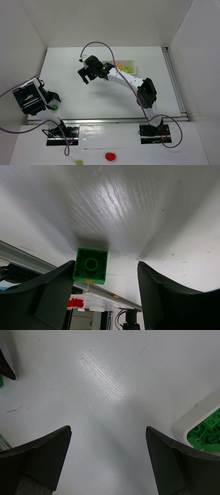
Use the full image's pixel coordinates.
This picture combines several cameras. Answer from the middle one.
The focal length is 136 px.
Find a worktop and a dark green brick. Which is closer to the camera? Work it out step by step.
Worktop: pixel (137, 206), depth: about 8.3 cm
Dark green brick: pixel (90, 265), depth: about 13.5 cm
Depths: 8.3 < 13.5
Closer: worktop
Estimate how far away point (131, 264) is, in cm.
17.1
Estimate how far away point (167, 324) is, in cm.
6.6
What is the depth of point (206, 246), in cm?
11.8
